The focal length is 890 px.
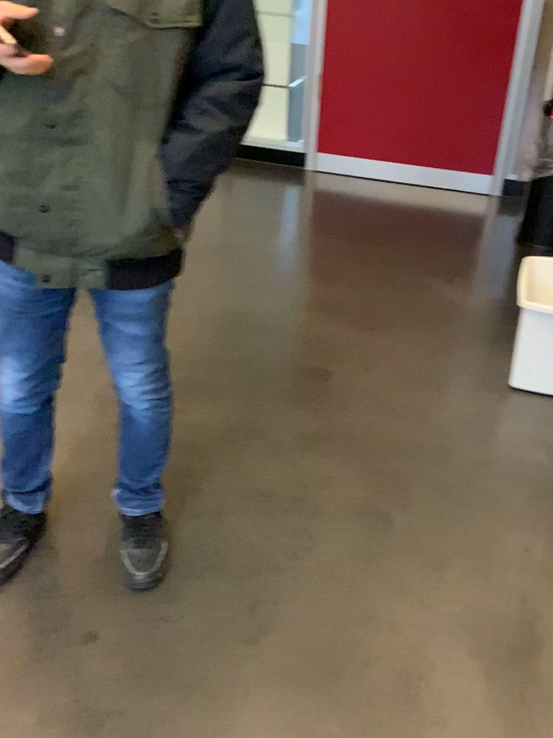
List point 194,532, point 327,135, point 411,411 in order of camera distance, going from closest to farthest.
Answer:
point 194,532 → point 411,411 → point 327,135

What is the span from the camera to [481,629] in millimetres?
1949

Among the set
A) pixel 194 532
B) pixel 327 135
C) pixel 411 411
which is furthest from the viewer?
pixel 327 135

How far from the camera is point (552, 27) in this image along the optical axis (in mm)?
4158

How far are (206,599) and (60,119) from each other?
1087mm

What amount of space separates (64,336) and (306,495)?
3.25 feet

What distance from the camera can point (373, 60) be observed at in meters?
4.45

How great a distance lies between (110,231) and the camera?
1.54 metres

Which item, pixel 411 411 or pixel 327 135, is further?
pixel 327 135

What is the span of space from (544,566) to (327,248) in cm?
205

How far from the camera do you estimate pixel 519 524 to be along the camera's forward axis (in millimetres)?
2277

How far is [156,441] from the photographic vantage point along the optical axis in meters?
2.02

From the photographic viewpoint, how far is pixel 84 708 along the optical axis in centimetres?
172

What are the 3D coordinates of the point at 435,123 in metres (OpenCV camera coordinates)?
(0.80, -1.24, 4.49)

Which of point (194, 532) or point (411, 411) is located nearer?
point (194, 532)

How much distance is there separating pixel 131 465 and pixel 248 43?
0.98 metres

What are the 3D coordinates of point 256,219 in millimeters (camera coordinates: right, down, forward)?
(-92, -692, 4130)

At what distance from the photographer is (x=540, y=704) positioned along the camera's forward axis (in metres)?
1.77

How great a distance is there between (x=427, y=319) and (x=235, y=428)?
3.36 ft

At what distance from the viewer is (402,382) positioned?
2.89m

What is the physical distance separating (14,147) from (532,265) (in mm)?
1979

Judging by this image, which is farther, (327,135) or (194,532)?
(327,135)

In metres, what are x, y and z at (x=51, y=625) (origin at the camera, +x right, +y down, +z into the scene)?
(-0.49, 0.55, 1.91)
